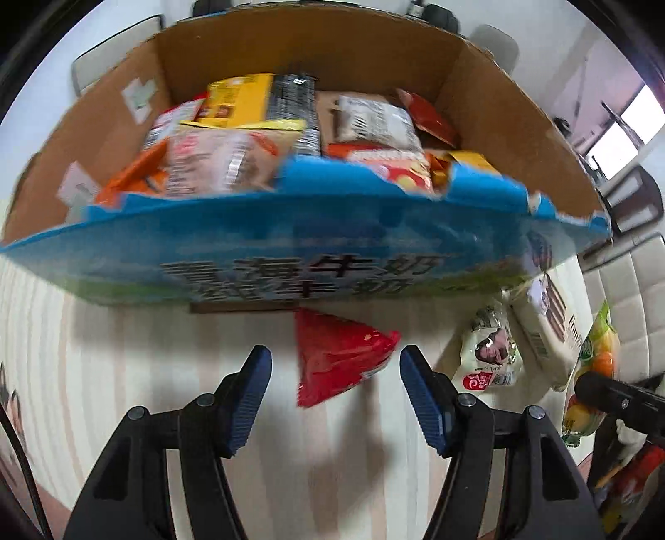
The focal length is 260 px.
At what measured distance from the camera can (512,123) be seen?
136 millimetres

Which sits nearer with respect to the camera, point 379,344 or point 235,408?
point 235,408

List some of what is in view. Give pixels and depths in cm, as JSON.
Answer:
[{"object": "red snack packet", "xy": [339, 357], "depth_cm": 13.2}, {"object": "cardboard box", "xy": [291, 249], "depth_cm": 7.9}, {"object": "small white packet", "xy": [486, 357], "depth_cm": 13.1}, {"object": "long cream biscuit pack", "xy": [545, 332], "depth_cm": 14.2}, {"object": "striped bench", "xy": [125, 374], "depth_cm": 12.2}]

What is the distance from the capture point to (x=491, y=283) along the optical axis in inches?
5.82

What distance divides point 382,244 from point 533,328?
0.17 metres

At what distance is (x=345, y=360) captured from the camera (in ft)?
0.43

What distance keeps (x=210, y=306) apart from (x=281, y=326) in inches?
1.85

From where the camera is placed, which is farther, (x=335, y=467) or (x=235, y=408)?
(x=335, y=467)

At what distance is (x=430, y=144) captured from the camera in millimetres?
205

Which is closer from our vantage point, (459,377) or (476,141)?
(459,377)

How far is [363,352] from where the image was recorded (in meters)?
0.13

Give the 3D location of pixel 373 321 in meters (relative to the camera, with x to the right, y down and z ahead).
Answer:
(0.025, 0.025, 0.157)

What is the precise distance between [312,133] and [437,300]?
0.470 ft

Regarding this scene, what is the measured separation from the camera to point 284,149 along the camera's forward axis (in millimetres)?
133

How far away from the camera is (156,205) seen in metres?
0.05

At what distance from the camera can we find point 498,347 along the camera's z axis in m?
0.13

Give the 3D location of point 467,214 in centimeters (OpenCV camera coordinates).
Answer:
(3.7, -1.8, 6.2)

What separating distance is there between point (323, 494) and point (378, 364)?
93mm
